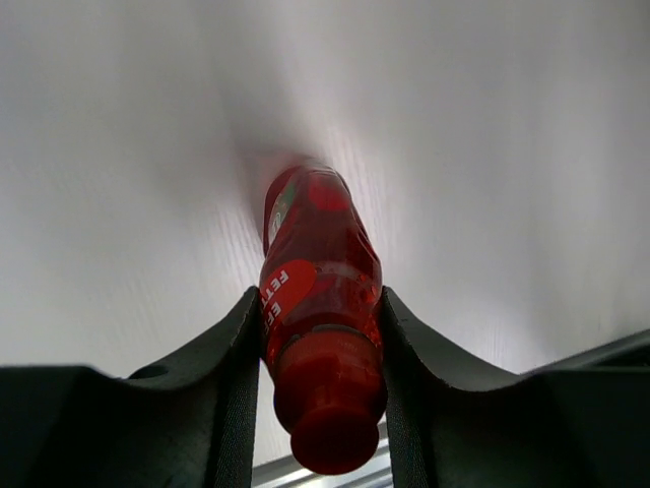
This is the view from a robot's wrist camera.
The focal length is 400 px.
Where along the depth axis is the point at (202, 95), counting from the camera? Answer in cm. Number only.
24.5

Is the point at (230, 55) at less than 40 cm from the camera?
Yes

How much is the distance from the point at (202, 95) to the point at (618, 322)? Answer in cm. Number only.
47.0

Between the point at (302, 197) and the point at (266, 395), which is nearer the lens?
point at (302, 197)

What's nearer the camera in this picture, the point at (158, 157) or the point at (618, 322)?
point at (158, 157)

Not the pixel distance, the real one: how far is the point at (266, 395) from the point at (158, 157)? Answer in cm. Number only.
20.6

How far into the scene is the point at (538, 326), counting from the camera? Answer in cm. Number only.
39.5

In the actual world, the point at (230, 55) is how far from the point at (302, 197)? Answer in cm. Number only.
12.6

